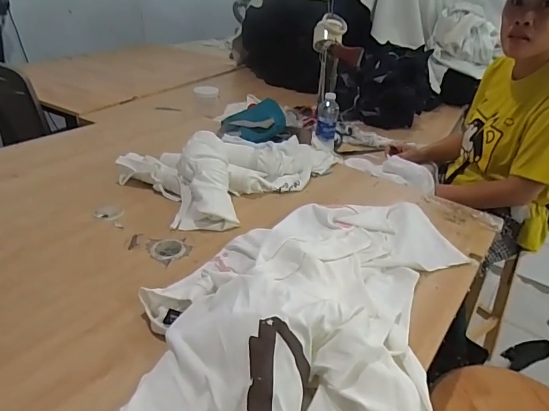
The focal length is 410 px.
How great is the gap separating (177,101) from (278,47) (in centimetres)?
62.2

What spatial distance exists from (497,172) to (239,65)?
1543mm

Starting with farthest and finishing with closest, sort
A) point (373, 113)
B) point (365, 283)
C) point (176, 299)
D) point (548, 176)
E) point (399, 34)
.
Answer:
point (399, 34)
point (373, 113)
point (548, 176)
point (365, 283)
point (176, 299)

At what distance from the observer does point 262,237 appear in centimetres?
80.1

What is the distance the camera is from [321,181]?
106.9cm

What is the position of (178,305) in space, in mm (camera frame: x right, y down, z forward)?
(-148, 154, 624)

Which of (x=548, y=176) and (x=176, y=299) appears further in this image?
(x=548, y=176)

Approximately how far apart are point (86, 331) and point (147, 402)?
0.187 m

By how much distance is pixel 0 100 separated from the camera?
64.44 inches

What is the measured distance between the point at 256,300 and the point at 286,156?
1.876 feet

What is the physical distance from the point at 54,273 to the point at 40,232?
0.137 m

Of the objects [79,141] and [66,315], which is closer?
[66,315]

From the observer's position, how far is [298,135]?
50.01 inches

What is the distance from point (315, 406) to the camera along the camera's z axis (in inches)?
19.39

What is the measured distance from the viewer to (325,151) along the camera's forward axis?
1186 mm

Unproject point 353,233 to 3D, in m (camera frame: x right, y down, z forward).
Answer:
(0.166, 0.059, 0.858)

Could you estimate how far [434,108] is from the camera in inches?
72.50

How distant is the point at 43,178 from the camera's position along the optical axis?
3.256 ft

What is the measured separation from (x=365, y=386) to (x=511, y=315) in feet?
5.366

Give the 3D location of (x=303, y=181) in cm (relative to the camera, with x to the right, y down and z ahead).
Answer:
(7.6, -6.1, 104.5)

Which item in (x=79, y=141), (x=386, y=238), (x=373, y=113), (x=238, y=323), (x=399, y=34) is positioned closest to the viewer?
(x=238, y=323)

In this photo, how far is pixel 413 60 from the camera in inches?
66.58

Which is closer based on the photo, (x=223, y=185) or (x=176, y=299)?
(x=176, y=299)
